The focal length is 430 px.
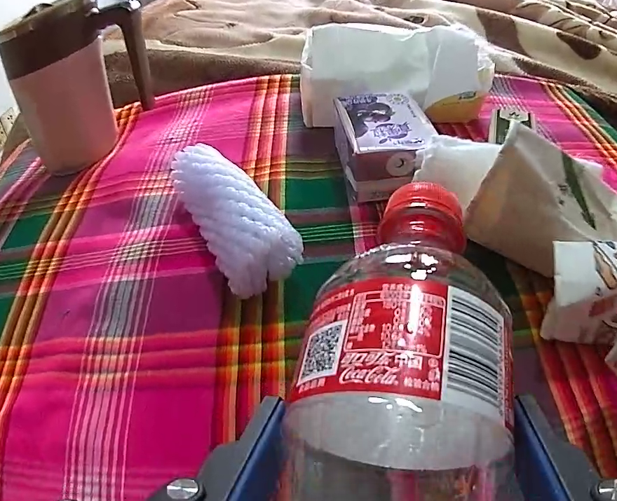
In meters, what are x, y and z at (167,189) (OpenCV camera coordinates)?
(-0.093, -0.040, 0.272)

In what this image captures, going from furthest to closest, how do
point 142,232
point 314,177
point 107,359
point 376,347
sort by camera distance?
1. point 314,177
2. point 142,232
3. point 107,359
4. point 376,347

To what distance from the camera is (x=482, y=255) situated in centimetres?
20.9

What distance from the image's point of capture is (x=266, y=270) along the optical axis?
0.628ft

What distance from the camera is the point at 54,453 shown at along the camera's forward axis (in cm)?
15.2

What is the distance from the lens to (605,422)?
138 mm

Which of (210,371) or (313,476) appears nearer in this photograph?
(313,476)

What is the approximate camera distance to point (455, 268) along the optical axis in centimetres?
10.9

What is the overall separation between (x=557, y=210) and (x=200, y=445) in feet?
0.584

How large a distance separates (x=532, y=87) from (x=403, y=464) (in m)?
0.401

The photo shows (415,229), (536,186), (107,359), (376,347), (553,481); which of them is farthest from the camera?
(107,359)

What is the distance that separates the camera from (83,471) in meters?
0.146

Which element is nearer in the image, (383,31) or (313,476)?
(313,476)

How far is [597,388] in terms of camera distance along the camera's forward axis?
0.150 m

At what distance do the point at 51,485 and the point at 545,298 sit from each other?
0.245m

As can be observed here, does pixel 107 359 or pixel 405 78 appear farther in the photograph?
pixel 405 78

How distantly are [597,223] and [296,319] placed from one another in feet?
0.481

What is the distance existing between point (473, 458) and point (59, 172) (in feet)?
1.155

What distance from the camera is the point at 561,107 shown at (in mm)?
331

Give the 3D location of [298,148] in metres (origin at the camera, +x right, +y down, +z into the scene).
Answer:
(-0.008, -0.069, 0.292)

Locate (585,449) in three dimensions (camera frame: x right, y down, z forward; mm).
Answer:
(107, 78, 132)

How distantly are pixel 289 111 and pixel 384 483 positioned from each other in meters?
0.300

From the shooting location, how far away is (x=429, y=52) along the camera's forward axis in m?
0.279
